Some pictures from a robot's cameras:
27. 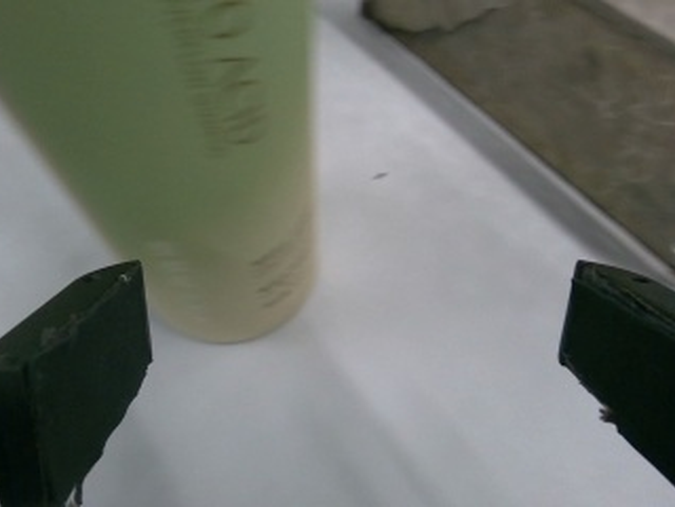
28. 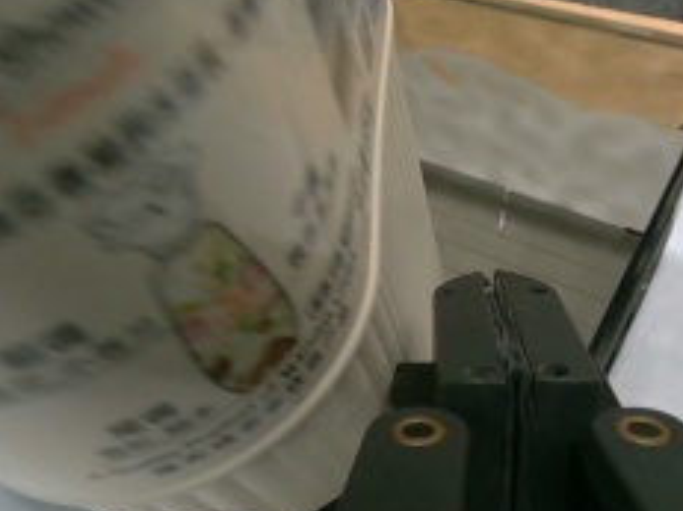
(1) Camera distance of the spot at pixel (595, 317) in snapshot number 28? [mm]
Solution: 190mm
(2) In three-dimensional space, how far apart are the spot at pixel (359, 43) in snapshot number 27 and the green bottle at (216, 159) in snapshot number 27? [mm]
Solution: 227mm
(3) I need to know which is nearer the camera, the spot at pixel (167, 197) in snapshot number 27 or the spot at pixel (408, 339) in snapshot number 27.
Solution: The spot at pixel (167, 197) in snapshot number 27
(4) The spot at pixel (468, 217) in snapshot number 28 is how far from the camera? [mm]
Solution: 224mm
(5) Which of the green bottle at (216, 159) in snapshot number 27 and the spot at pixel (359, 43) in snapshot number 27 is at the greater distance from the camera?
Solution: The spot at pixel (359, 43) in snapshot number 27
